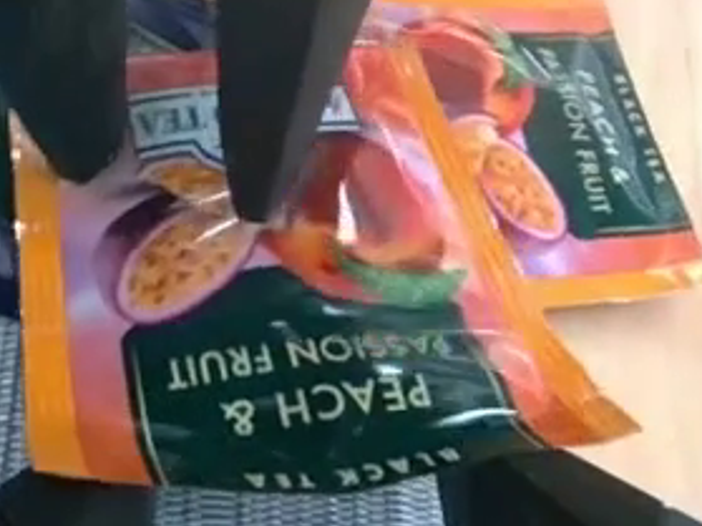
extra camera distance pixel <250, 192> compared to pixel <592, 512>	2.0 cm.
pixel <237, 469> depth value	7.9 cm.
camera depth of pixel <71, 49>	8.7 cm.
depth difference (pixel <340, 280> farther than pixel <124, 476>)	2.0 cm.
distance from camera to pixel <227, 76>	8.4 cm.
